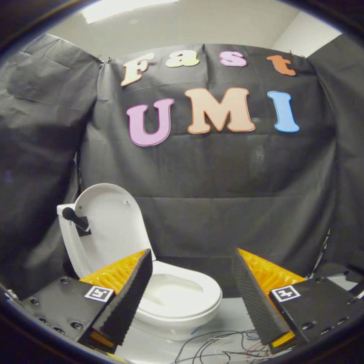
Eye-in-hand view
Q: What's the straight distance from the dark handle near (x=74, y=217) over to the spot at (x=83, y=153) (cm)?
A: 60.5 centimetres.
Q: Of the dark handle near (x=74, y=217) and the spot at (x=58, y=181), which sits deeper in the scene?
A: The spot at (x=58, y=181).
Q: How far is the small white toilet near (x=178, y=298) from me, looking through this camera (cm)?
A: 51.7 centimetres.
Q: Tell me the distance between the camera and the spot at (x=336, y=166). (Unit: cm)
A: 67.6 centimetres.
